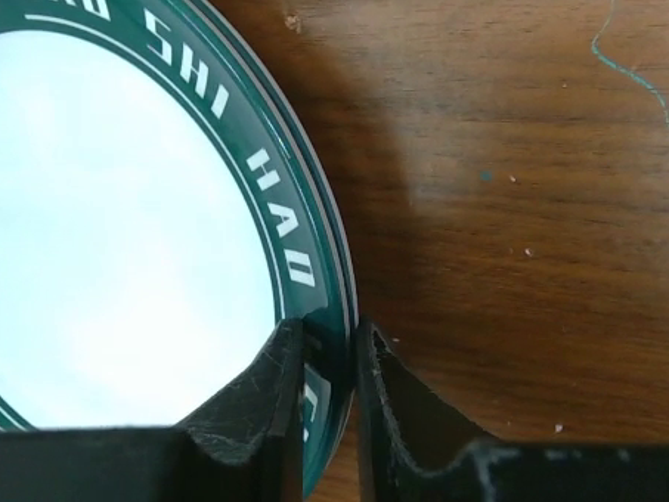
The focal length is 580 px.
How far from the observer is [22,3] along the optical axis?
152mm

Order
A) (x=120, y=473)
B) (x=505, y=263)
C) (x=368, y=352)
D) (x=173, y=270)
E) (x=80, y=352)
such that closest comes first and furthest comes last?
(x=120, y=473), (x=368, y=352), (x=505, y=263), (x=173, y=270), (x=80, y=352)

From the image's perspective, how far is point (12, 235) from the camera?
0.639ft

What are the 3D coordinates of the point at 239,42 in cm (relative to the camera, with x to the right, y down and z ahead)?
(-2.2, -4.8, 13.4)

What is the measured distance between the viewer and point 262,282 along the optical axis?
160 mm

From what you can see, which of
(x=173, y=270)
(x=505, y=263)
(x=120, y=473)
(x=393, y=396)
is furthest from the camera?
(x=173, y=270)

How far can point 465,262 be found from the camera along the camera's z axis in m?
0.147

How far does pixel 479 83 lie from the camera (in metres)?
0.132

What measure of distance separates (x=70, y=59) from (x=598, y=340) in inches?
6.17

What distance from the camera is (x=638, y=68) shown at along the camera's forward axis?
0.119m

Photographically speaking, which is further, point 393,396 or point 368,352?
point 368,352

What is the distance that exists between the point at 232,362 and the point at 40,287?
0.250 ft

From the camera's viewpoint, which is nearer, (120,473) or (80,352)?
(120,473)

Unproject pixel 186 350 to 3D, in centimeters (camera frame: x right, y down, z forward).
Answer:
(-4.7, 3.2, 18.3)

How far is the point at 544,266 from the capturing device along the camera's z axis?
140mm

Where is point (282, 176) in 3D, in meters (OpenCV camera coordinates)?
(-0.012, -0.017, 0.134)

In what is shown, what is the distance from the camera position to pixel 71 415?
21.3 cm

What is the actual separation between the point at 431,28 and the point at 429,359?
85mm

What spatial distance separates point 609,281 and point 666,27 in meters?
0.056

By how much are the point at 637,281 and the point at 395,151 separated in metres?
0.065

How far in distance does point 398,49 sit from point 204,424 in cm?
9.7

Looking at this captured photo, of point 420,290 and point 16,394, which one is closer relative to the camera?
point 420,290

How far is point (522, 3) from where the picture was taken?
0.124 m
